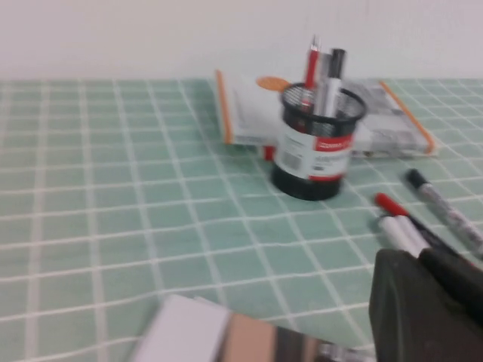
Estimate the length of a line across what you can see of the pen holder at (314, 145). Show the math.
Real span ≈ 7.5 cm
Edge pixels: (279, 138), (351, 147)
Span in the image = sqrt((351 - 279)^2 + (147 - 138)^2) = 73 px
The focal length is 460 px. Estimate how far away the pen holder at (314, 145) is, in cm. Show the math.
Depth = focal length * real span / span in the image = 460 * 7.5 / 73 = 47.3 cm
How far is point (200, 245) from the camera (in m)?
0.43
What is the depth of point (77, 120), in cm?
60.0
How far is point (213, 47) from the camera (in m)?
0.72
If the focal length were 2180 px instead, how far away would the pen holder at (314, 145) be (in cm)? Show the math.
Depth = focal length * real span / span in the image = 2180 * 7.5 / 73 = 224.0 cm
